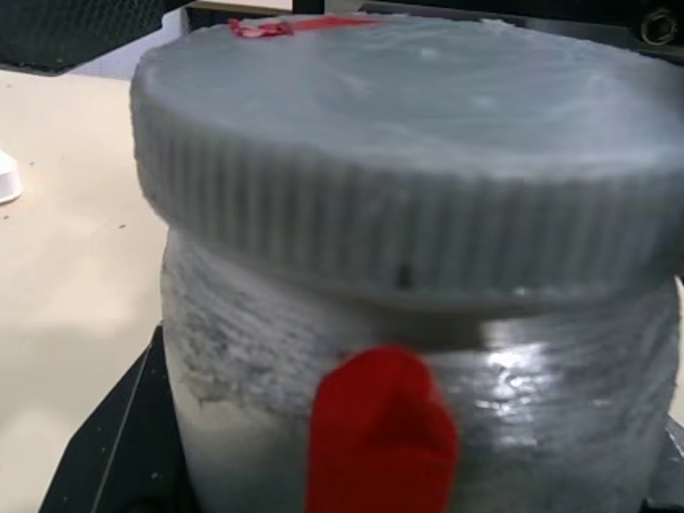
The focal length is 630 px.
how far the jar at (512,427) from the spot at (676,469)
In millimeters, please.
Roughly 22 mm.

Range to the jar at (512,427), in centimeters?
Roughly 5.5 cm.

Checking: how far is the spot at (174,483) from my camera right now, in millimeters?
59 mm, roughly.

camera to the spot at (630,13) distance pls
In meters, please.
Somewhere near 0.110 m.

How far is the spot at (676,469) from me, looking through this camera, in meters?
It's 0.064 m away.

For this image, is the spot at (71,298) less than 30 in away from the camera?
Yep

